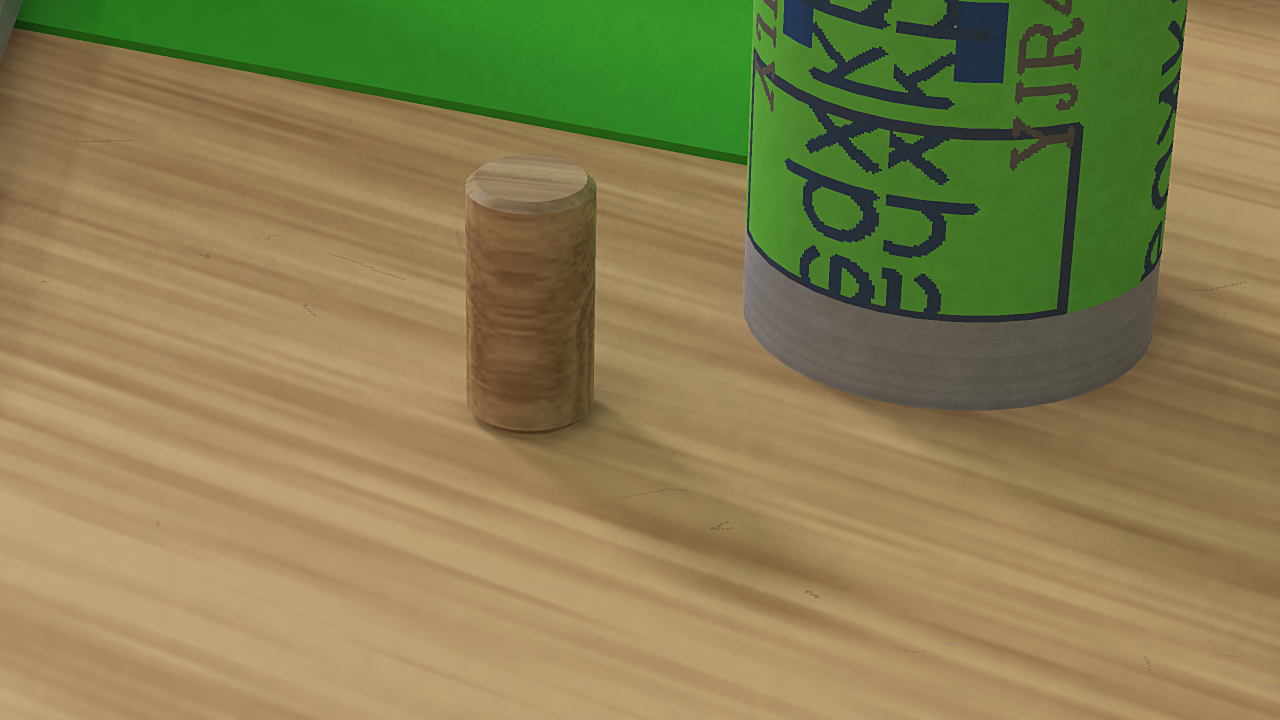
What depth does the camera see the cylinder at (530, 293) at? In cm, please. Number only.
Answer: 47.6
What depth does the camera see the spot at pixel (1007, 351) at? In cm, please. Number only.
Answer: 49.3
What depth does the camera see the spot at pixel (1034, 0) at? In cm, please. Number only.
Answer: 46.7
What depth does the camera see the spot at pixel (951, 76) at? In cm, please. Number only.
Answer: 47.2
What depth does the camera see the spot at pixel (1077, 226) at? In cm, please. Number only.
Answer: 48.7
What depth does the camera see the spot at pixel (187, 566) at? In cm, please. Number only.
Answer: 45.4
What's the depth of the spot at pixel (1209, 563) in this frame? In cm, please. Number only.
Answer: 45.9
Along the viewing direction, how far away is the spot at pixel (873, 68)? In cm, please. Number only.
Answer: 47.6
